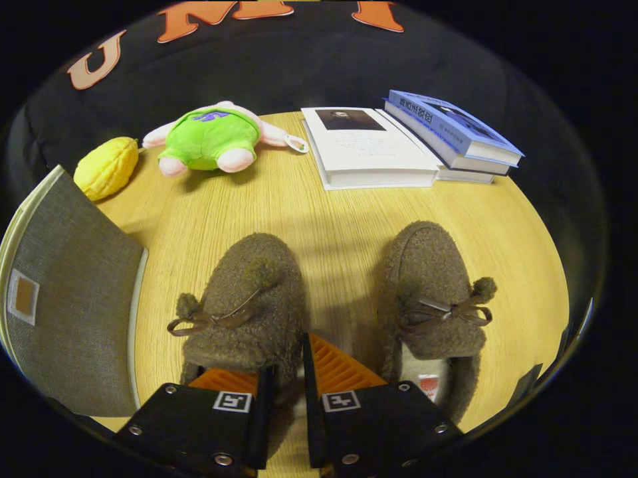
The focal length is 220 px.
The wooden table at x=335, y=219 is how far from the camera? (in centimeters) Roughly is fine.
around 25 centimetres
From the camera's point of view, is the white book at x=369, y=149 or the green shirt at x=209, y=139 farther away?
the white book
From the camera's point of view, is the spot at x=254, y=377 more than 5 centimetres away? Write 1 for yes and 0 for no.
1
I'd like the distance from the camera to the spot at x=209, y=155. (in centimeters) Roughly is fine.
around 24 centimetres
If you measured from the camera, would the spot at x=304, y=174 or the spot at x=197, y=149 be closer?
the spot at x=197, y=149
Which is the more faraway one, the spot at x=125, y=278 or the spot at x=262, y=309?
the spot at x=125, y=278
